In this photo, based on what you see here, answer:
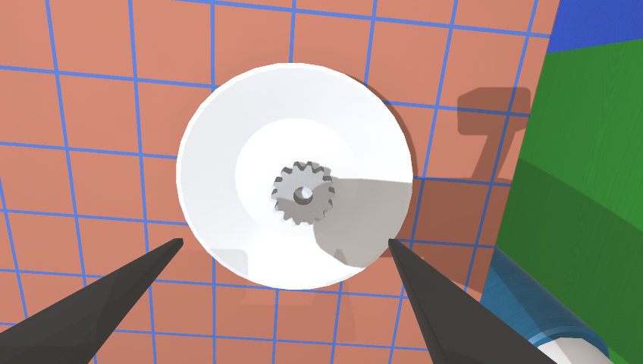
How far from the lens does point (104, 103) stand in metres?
0.23

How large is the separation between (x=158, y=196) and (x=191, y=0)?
0.474ft

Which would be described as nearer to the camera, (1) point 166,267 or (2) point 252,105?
(2) point 252,105

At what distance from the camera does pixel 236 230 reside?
0.818 ft

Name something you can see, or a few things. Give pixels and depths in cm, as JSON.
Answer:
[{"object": "gear", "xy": [299, 204], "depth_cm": 23.7}, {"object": "plate", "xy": [276, 137], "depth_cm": 23.6}]

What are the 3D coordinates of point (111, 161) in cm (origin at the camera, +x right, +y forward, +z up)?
(-16.1, 24.4, 1.6)

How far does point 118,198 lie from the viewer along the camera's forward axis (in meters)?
0.25

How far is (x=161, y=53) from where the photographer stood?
0.22 meters

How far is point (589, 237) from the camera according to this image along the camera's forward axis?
563 mm

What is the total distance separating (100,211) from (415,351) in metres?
0.30

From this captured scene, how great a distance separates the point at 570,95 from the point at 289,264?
68.0cm

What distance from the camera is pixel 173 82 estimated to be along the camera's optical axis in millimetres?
228

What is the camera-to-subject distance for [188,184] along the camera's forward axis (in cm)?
22.9

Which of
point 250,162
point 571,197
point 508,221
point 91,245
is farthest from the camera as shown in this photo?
point 508,221

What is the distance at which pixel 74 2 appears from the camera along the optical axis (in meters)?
0.21

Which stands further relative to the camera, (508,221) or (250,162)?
(508,221)

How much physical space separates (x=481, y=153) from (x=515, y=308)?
16.7cm

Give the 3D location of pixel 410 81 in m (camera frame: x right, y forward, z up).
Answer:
(0.065, 0.231, 0.073)
